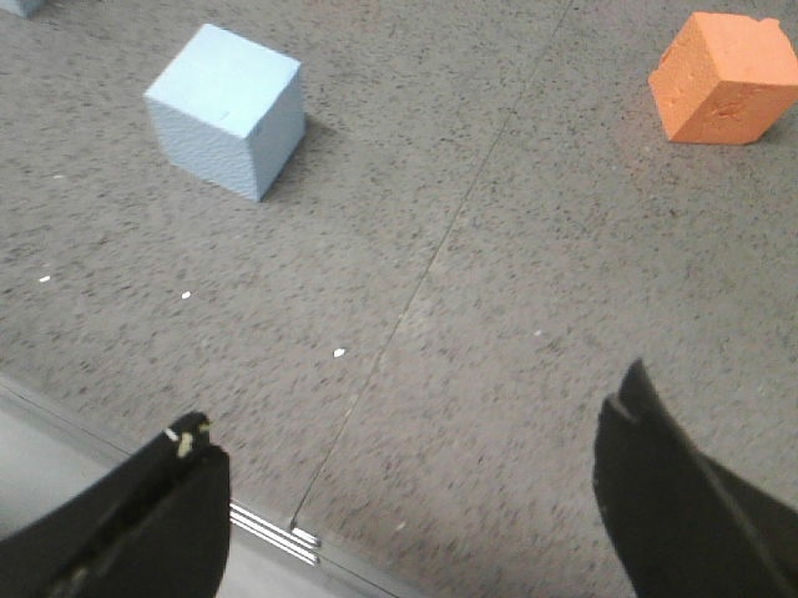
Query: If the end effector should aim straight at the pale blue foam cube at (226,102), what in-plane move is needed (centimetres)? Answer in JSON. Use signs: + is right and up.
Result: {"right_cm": -9.2, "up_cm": 4.7}
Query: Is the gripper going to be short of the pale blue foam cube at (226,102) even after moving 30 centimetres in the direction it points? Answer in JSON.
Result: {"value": false}
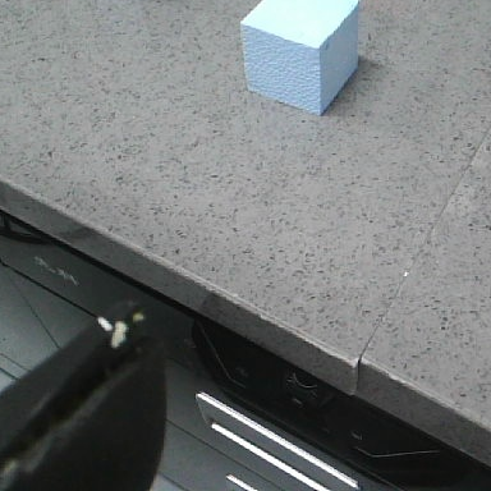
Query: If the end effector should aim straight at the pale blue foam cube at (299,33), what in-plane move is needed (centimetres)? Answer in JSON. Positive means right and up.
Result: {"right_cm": -2.7, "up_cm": 1.0}
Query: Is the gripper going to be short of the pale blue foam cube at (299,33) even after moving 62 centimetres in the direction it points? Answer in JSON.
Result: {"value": false}
